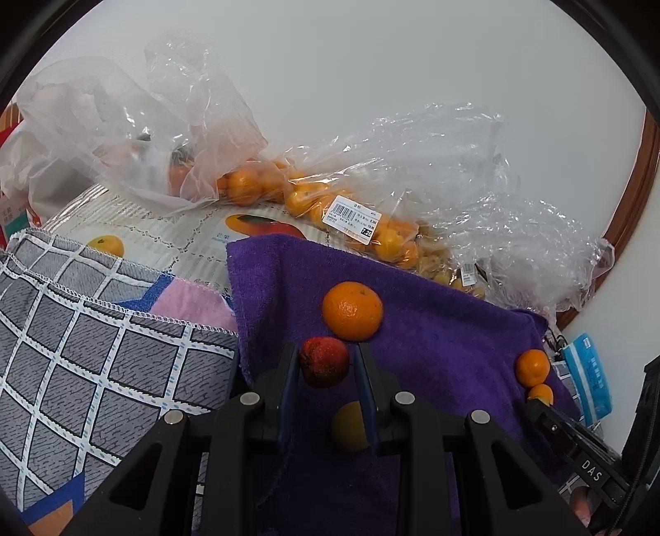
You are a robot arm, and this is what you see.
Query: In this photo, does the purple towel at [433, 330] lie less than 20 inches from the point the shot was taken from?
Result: yes
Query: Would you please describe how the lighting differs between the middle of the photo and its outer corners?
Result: The middle is lit well enough to see clearly, while the outer corners are dark.
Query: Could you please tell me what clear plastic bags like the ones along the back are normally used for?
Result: They are normally used for holding and carrying groceries such as fruit.
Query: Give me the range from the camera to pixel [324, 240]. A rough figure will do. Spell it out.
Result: ten inches
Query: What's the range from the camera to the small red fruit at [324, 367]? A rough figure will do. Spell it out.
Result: four inches
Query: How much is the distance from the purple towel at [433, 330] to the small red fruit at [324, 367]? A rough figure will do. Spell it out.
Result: six inches
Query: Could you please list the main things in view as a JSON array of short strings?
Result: ["black gripper", "purple cloth", "orange fruits", "reddish round fruit", "yellowish round fruit", "clear plastic bags of fruit", "grey and white patterned fabric", "blue and white packet", "white wall"]
